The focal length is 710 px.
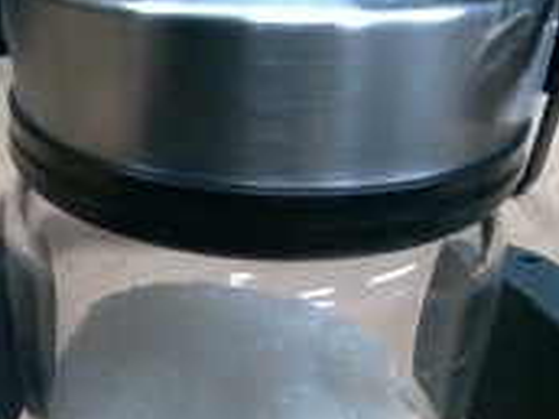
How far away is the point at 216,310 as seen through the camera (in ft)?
0.224

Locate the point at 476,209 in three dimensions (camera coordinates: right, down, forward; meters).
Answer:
(0.019, 0.000, 0.073)

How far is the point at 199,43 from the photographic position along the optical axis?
0.189ft

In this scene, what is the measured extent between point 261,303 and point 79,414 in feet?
0.089

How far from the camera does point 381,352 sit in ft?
0.245

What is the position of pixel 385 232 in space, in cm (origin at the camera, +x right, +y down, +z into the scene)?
(0.9, 0.2, 6.7)

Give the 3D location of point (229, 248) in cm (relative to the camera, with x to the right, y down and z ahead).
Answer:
(-0.5, 0.4, 6.4)

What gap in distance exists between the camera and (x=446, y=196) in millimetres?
69

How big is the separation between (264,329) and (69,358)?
0.024 m

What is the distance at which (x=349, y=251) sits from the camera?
6.7 cm

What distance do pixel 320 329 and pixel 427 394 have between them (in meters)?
0.018

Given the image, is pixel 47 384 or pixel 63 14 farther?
pixel 47 384

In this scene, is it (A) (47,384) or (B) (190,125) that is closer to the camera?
(B) (190,125)

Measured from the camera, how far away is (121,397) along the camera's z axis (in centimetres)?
7.4

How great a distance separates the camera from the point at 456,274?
0.077 m

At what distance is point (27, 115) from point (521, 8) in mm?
47

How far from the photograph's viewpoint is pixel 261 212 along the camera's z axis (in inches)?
2.45

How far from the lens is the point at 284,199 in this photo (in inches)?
2.44

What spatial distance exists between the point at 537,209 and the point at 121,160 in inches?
12.92

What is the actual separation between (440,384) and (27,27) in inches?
2.29
